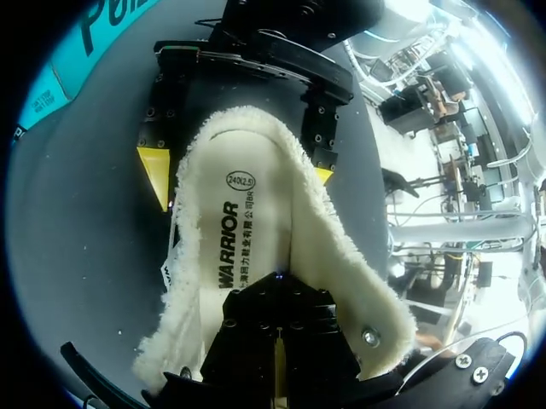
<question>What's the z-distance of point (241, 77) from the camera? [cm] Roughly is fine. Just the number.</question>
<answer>14</answer>
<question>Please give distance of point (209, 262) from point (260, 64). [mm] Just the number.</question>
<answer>123</answer>
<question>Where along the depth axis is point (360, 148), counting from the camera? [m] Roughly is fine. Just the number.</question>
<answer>0.20</answer>
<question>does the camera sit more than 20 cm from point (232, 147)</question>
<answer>no</answer>
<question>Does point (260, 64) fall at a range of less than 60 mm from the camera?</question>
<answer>no</answer>
